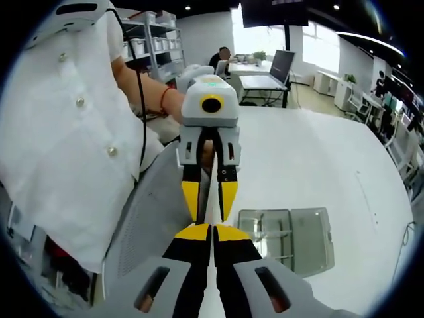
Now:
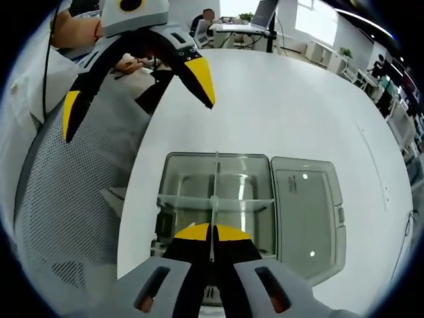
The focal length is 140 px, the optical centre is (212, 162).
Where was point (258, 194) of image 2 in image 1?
[283, 229]
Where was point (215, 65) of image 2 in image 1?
[246, 130]
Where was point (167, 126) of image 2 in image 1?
hidden
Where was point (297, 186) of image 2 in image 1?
[304, 223]
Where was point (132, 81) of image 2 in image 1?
[164, 126]
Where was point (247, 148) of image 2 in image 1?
[276, 203]
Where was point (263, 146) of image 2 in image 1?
[285, 201]
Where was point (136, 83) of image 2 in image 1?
[167, 128]
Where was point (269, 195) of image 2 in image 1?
[289, 229]
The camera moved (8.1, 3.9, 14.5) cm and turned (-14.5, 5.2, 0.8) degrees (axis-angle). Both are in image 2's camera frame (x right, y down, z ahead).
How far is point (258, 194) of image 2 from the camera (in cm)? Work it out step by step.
Same point in image 1: (283, 229)
Lens distortion: too large to triangulate
Depth by eye ~ 16.8 cm
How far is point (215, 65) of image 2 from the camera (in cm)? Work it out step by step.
Same point in image 1: (246, 130)
Lens distortion: too large to triangulate
Depth by eye ~ 38.0 cm
